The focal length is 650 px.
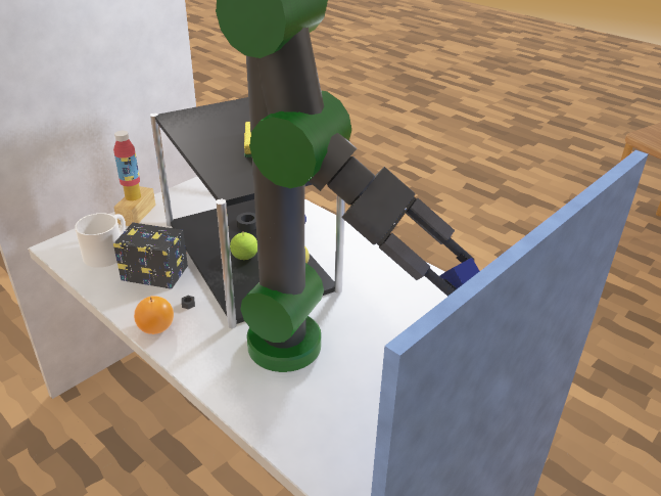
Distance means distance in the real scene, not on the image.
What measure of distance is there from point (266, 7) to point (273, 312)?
500 mm

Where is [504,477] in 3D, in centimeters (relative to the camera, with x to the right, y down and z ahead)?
(32.4, 42.8, 121.5)

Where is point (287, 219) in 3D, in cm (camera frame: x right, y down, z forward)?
(-6.7, -4.5, 100.6)

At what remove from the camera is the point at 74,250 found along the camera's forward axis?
4.768ft

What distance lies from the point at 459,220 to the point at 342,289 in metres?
1.499

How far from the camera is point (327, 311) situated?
129.8cm

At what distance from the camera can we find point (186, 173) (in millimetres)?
1925

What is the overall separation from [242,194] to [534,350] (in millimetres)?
542

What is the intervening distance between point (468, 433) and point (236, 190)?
55.0cm

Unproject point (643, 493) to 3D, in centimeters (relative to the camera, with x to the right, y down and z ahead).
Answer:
(80.9, 63.5, 169.0)

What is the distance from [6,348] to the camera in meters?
2.070

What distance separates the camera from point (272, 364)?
1.147 metres

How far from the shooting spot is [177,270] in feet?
4.454

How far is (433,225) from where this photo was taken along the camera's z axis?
0.945m

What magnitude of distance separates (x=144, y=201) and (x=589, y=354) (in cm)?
147.2

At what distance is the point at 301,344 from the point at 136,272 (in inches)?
16.22

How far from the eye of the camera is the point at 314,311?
1.297m

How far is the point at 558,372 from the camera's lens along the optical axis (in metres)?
1.186
